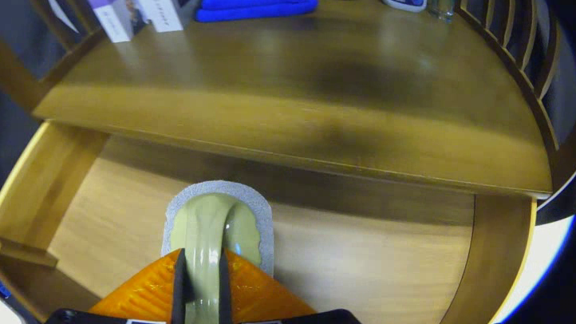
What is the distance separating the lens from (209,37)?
0.226 metres

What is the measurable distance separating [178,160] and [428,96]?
0.267 meters

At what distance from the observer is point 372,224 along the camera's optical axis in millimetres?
250

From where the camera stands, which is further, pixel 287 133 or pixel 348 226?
pixel 348 226

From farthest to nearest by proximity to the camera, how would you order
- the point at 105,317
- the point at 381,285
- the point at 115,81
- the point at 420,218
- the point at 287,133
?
the point at 420,218 → the point at 381,285 → the point at 115,81 → the point at 287,133 → the point at 105,317

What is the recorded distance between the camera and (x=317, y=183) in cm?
27.2

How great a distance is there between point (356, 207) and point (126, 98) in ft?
0.808

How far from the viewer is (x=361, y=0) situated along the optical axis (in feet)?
0.909

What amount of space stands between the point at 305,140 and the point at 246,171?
0.131 metres

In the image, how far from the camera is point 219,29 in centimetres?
23.3

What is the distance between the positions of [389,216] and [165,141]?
227 millimetres

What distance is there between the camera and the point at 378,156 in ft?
0.500

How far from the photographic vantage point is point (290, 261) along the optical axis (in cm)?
22.9

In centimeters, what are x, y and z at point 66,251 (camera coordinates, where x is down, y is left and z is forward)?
(13.2, 24.8, 21.0)

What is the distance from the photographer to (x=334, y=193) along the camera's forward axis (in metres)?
0.266

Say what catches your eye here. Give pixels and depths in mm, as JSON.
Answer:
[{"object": "countertop", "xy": [330, 99], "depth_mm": 177}, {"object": "open drawer", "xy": [370, 266], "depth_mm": 228}]

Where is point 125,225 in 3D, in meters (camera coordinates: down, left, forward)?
(0.084, 0.170, 0.237)

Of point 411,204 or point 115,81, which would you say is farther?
point 411,204
